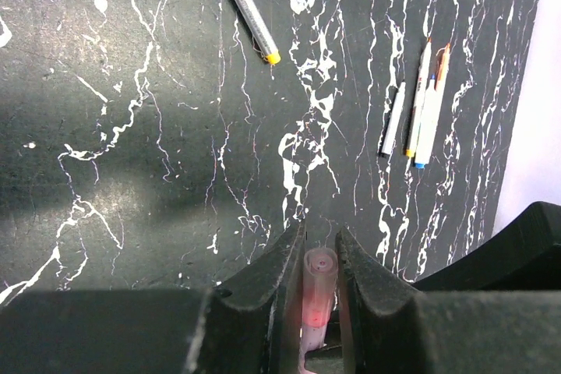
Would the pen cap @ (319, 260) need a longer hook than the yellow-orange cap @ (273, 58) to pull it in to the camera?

no

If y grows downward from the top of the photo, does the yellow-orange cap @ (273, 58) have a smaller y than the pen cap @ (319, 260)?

yes

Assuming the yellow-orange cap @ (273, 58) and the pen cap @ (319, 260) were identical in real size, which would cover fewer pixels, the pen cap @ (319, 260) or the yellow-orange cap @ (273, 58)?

the yellow-orange cap

